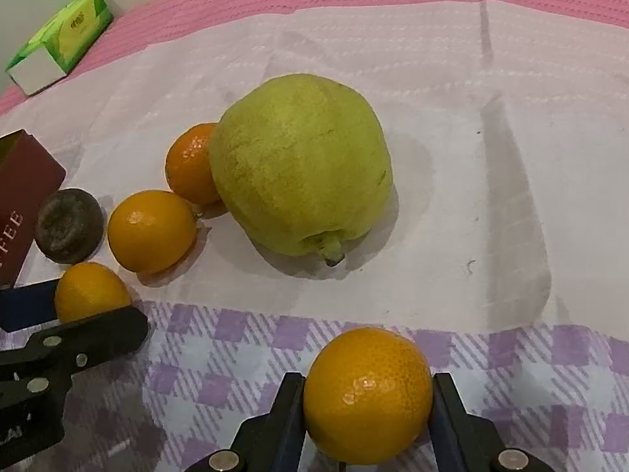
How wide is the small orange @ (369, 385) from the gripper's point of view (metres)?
~0.035 metres

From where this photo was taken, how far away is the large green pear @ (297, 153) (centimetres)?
~11.4 centimetres

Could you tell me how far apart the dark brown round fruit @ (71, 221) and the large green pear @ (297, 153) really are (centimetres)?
~14.7 centimetres

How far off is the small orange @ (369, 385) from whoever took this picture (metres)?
~0.099 metres

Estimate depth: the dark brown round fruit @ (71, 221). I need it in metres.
~0.168 metres

